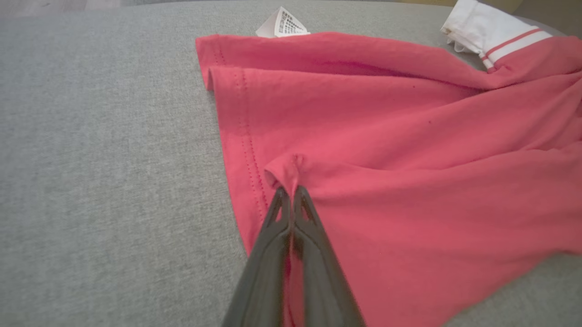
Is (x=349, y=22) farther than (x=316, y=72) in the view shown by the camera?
Yes

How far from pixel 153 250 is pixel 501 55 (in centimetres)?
29.7

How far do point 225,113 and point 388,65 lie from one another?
0.117 metres

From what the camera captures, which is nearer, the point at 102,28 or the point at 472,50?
the point at 102,28

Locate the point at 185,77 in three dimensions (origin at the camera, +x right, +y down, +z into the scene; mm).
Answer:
(-73, -67, 153)

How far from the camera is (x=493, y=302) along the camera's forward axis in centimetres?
11.2

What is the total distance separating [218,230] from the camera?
10.6cm

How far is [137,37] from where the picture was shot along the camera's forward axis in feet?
0.570

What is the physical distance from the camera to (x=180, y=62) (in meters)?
0.161

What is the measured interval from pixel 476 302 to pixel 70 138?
235 mm

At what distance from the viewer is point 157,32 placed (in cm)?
18.0

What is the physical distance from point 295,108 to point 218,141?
0.166ft

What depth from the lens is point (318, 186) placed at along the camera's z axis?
11.5 centimetres

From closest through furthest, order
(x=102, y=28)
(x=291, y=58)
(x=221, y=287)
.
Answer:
(x=221, y=287)
(x=291, y=58)
(x=102, y=28)

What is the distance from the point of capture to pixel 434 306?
10.3 cm

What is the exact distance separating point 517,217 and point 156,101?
22.8 centimetres

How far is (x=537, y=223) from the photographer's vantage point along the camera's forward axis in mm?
123

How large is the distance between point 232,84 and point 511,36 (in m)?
0.249

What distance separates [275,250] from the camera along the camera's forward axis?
0.230ft

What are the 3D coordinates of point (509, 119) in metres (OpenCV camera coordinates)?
(0.157, -0.039, 0.153)

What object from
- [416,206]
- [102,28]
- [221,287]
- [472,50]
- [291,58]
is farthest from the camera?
[472,50]

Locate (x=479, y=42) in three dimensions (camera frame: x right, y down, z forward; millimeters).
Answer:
(176, -122, 198)

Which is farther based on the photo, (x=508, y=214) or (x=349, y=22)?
(x=349, y=22)
